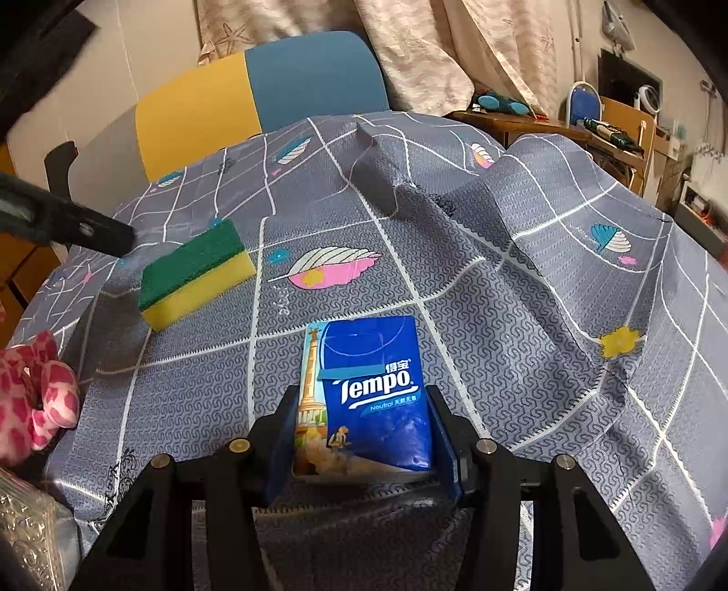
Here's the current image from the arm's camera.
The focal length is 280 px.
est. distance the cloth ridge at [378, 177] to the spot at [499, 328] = 7.1 in
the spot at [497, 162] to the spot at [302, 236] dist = 7.8 in
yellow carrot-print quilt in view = no
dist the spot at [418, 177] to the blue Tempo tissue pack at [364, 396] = 9.4 in
